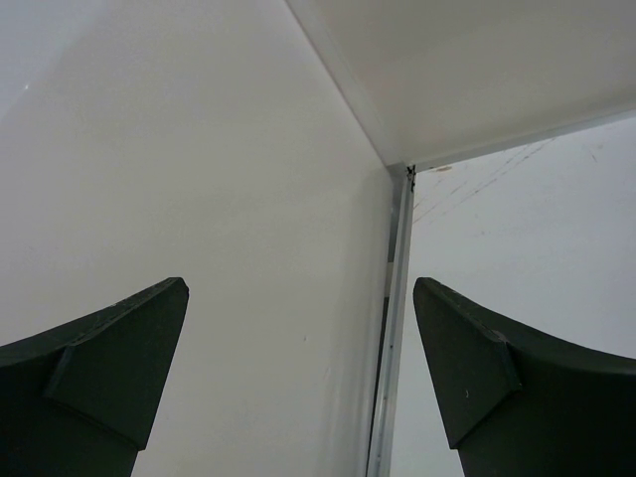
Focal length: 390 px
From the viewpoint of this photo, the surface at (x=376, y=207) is 78.7 cm away.
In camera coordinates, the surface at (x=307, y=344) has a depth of 51.7 cm.
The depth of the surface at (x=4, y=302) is 23.9 cm.
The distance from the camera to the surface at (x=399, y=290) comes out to 71.7 cm.
